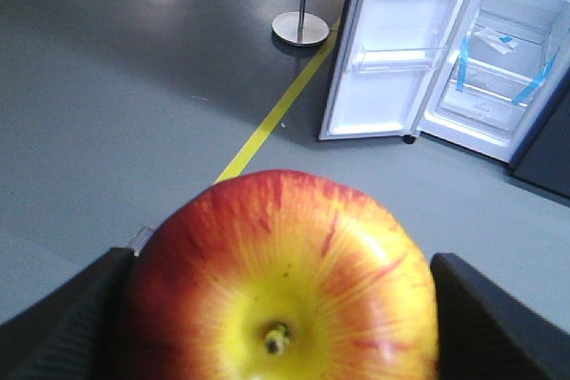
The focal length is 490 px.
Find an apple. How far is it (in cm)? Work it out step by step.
Location: (278, 299)
Edge pixels: (123, 294), (434, 294)
Span in the image = 434 - 123 = 311 px
Physical span ≈ 6.4 cm
Depth = focal length * physical span / span in the image = 490 * 6.4 / 311 = 10.1 cm
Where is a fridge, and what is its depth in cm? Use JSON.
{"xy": [463, 32], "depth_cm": 160.7}
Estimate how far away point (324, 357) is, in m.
0.095
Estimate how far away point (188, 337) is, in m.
0.094
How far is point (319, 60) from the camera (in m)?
2.220
